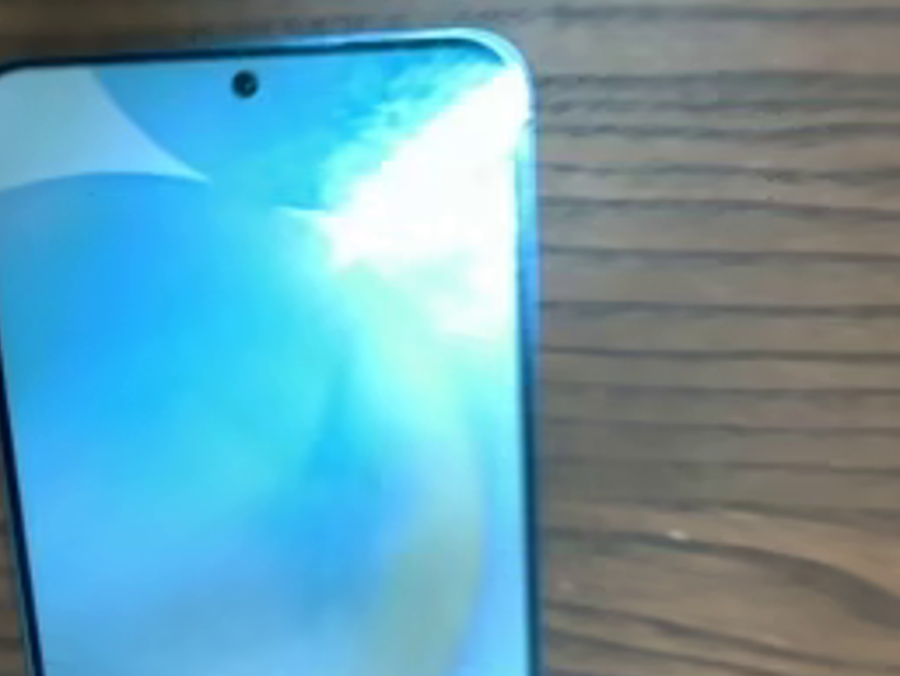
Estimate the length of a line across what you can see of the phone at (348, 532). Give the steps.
Actual size ~ 7.4 cm
Opposite edges: (18, 543), (533, 526)
Apparent size = sqrt((533 - 18)**2 + (543 - 526)**2) = 515 px
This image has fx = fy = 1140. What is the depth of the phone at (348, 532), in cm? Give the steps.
Distance = focal length * actual size / apparent size = 1140 * 7.4 / 515 = 16.4 cm
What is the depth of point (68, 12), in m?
0.154
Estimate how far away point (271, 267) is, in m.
0.156
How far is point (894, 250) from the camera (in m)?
0.177
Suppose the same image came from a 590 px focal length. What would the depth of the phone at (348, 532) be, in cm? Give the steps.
Distance = focal length * actual size / apparent size = 590 * 7.4 / 515 = 8.5 cm
